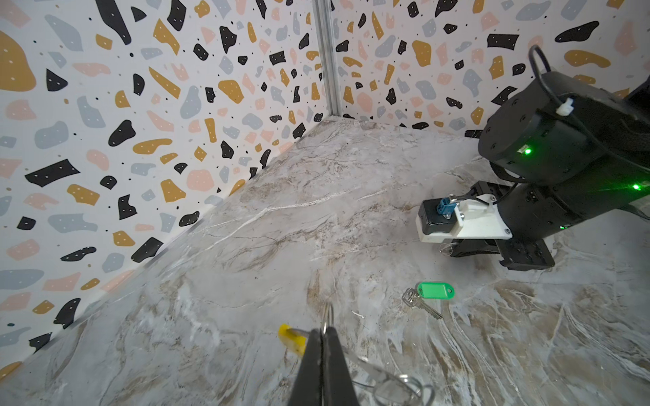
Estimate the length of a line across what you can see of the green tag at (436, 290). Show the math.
Real size ≈ 5.0 cm
Opposite edges: (417, 290), (454, 291)
Size in pixels = √((454 - 417)² + (291 - 290)²) = 37 px
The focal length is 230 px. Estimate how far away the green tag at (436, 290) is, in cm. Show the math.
Distance from the camera = focal length · real size / size in pixels = 230 · 5.0 / 37 = 31.1 cm
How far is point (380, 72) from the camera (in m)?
0.650
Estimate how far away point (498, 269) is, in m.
0.328
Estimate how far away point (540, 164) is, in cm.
18.4
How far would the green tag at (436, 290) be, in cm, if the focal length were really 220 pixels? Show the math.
Distance from the camera = focal length · real size / size in pixels = 220 · 5.0 / 37 = 29.7 cm
